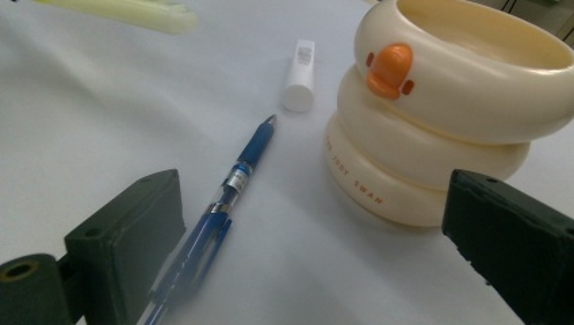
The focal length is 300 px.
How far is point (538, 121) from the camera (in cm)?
11.3
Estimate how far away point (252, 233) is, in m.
0.154
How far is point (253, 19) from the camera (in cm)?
34.0
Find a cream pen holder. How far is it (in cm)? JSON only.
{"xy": [456, 85], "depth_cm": 10.8}
